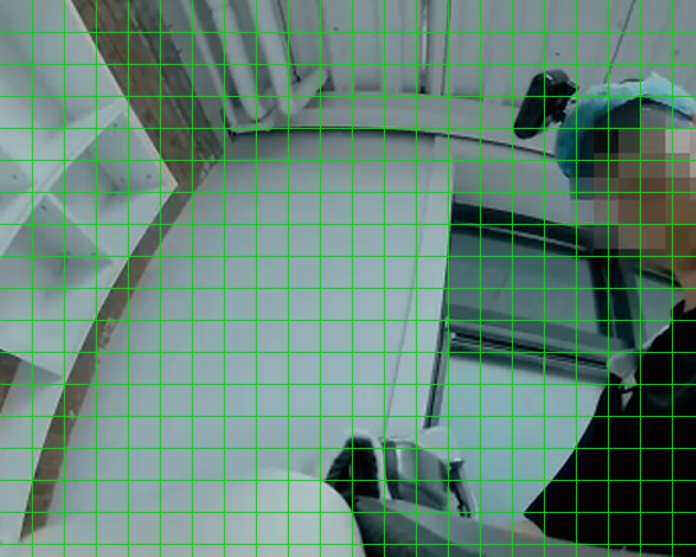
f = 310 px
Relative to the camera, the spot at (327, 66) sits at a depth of 1.53 meters.
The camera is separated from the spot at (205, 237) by 1.23 meters.
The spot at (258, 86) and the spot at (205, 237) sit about 0.71 meters from each other.
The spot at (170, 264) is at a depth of 1.17 meters.
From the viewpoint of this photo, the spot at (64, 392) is 0.78 meters away.
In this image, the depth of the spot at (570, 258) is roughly 1.57 meters.
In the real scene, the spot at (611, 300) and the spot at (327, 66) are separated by 1.87 meters, point to point.
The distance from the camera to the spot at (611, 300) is 1.33 meters.
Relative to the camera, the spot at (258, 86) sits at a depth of 1.30 meters.
